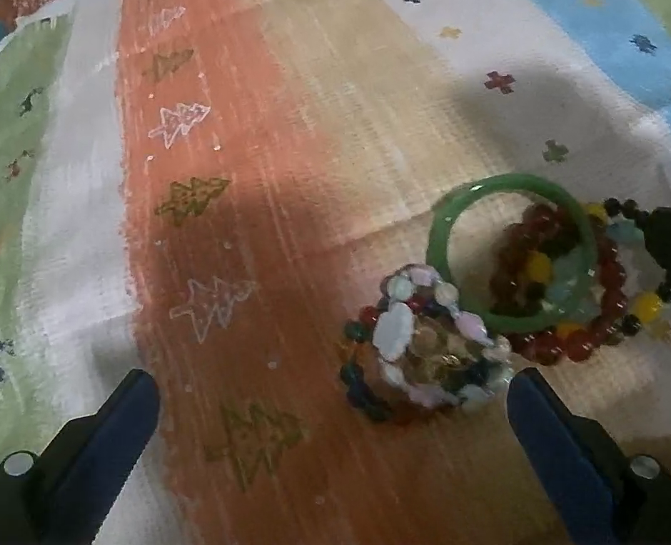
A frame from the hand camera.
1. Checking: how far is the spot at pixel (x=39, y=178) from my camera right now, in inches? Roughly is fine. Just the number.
10
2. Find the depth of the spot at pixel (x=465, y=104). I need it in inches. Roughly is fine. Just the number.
9
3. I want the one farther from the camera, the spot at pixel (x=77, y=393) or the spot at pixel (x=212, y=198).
spot at pixel (x=212, y=198)
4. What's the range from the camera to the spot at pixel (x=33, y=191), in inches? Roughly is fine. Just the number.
10
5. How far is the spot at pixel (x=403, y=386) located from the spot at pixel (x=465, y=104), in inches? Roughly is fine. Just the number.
6
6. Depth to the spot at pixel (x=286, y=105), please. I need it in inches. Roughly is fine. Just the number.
10
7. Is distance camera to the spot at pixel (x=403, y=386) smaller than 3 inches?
no
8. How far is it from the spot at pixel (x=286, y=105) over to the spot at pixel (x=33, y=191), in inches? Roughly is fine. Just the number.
7
